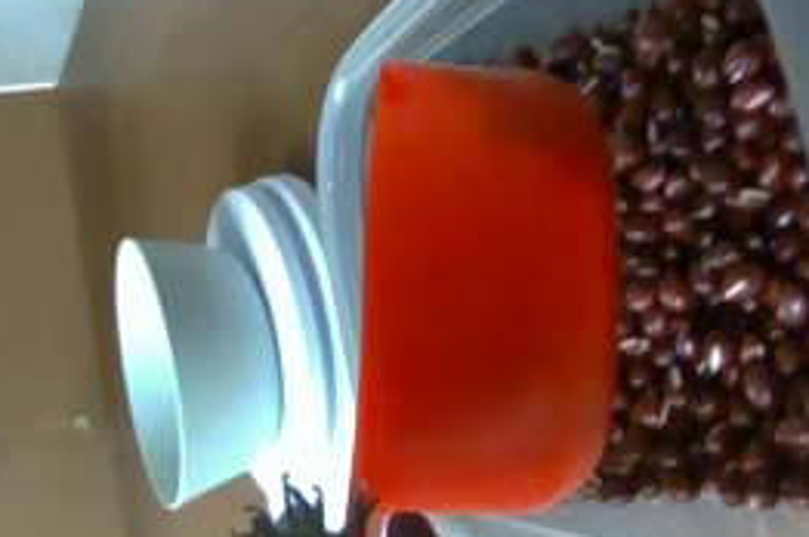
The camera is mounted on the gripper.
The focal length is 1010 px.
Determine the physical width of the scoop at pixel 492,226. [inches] 1.1 in
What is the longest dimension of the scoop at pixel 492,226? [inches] 2.0 in
